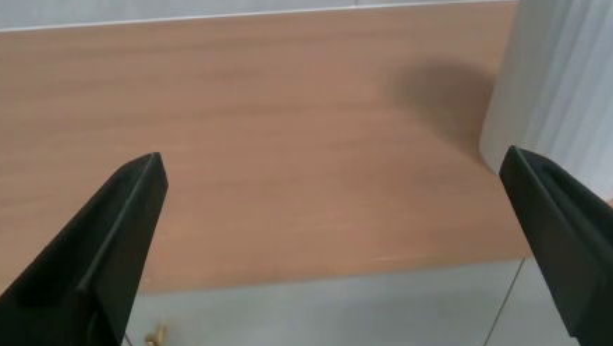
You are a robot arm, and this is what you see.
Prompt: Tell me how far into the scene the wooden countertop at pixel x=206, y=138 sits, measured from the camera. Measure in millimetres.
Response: About 517 mm from the camera.

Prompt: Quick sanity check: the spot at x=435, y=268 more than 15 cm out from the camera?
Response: Yep

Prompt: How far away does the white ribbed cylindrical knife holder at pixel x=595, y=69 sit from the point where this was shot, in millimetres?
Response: 330 mm or so.

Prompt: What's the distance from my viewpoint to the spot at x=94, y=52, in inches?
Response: 27.8 in.

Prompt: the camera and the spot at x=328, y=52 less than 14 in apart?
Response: Nope

